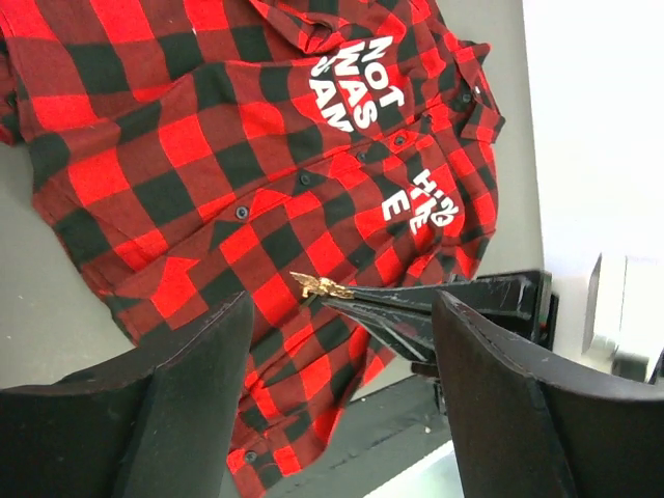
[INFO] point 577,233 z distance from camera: 76.1 centimetres
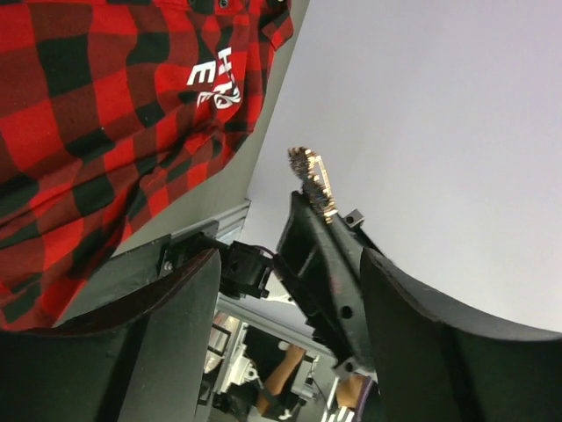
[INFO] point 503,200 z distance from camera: 74.7 centimetres
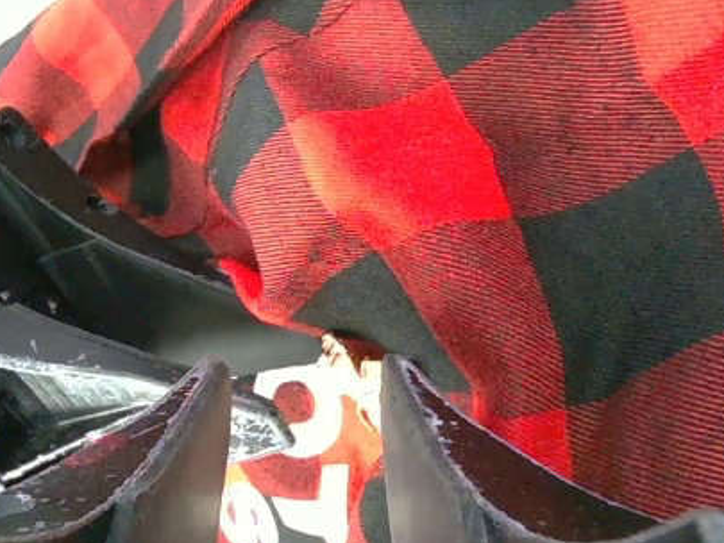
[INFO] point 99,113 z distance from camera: 24.1 centimetres
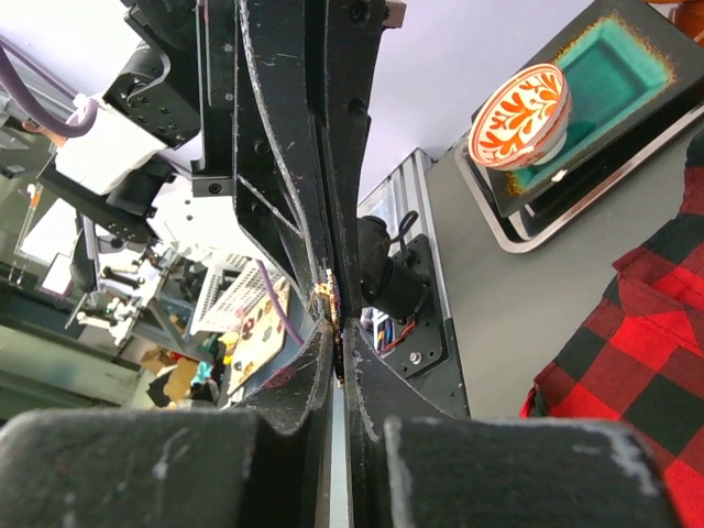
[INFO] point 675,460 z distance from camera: 25.8 centimetres
